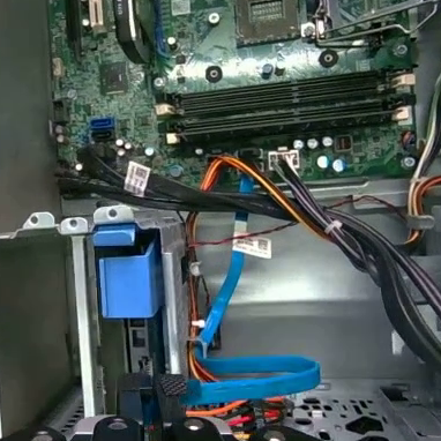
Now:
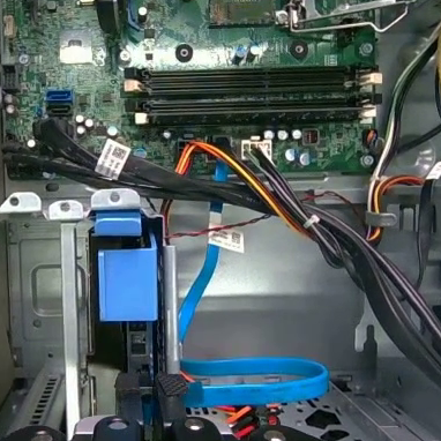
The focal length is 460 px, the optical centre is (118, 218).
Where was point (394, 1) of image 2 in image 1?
[421, 1]
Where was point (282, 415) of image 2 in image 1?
[322, 418]
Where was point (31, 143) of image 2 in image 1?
[79, 167]
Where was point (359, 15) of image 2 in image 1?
[390, 18]
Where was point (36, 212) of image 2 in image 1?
[53, 229]
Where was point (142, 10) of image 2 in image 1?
[171, 40]
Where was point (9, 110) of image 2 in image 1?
[60, 139]
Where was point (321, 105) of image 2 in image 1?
[352, 111]
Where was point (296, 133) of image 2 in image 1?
[326, 140]
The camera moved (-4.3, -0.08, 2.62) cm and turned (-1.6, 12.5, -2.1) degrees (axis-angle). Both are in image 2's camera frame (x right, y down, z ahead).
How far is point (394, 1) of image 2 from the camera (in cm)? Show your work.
Match in image 1: (421, 1)
Lens distortion: too large to triangulate
Depth ≈ 27.3 cm
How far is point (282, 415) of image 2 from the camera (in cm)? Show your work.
Match in image 1: (322, 418)
Lens distortion: small
Without the rotation = (322, 418) rotated by (1.6, -12.5, 2.1) degrees = (203, 395)
Parallax in x = 203 - 282 = -79 px
Pixels from centre = 203 - 118 = 85 px
Depth = (focal length * move right - pixels from centre * move ahead) / parallax = (460 * (-4.3) - 85 * 2.62) / (-79) = (-1978 - 222.7) / (-79) = -2200.7 / (-79) = 27.9 cm
